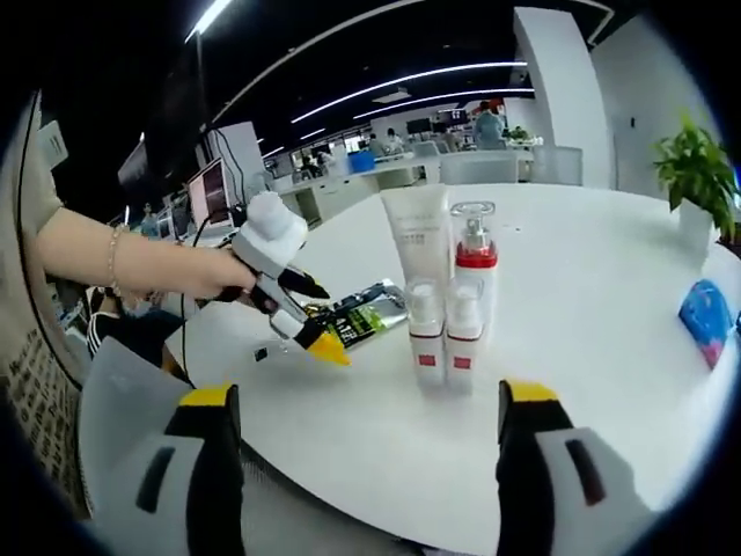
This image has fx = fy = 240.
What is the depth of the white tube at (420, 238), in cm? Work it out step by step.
Actual size ≈ 5.1 cm
Edge pixels: (394, 241), (450, 236)
Size in pixels = √((450 - 394)² + (241 - 236)²) = 56 px
Depth = focal length × actual size / size in pixels = 240 × 5.1 / 56 = 21.9 cm
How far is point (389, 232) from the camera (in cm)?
67.5
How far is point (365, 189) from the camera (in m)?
2.700
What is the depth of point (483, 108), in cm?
382.3
